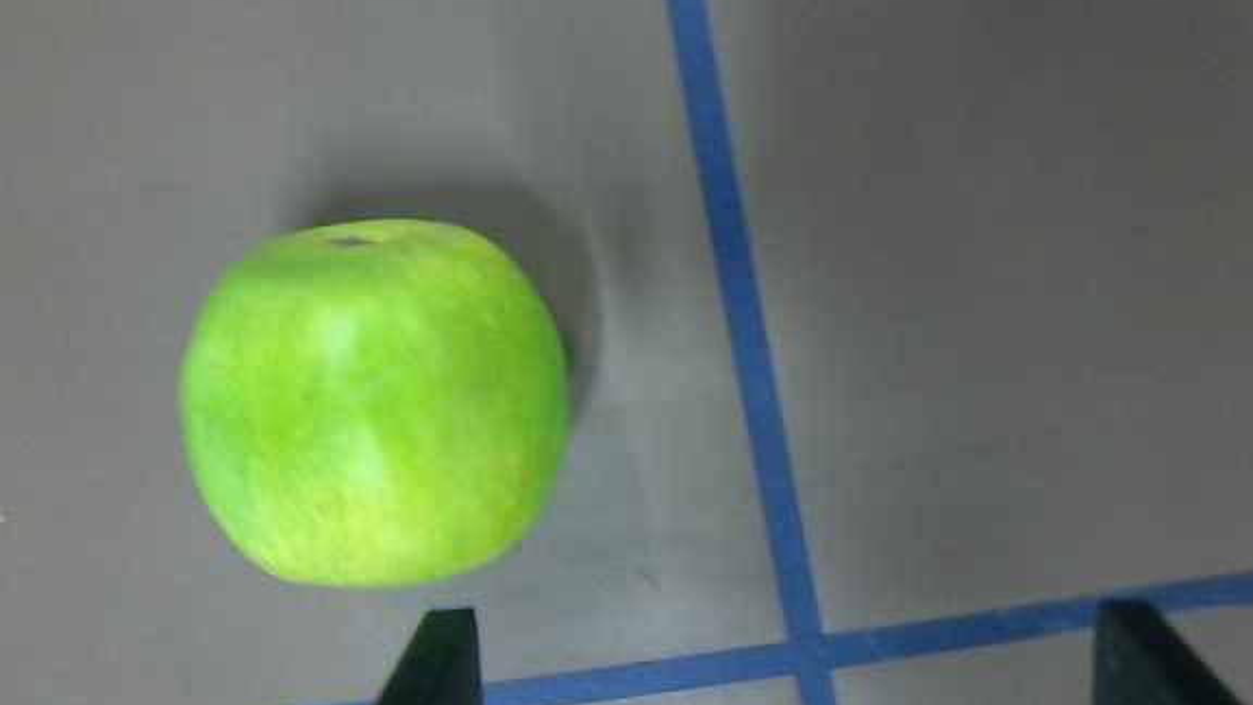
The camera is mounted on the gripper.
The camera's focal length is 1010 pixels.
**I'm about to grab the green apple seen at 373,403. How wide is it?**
3.2 inches

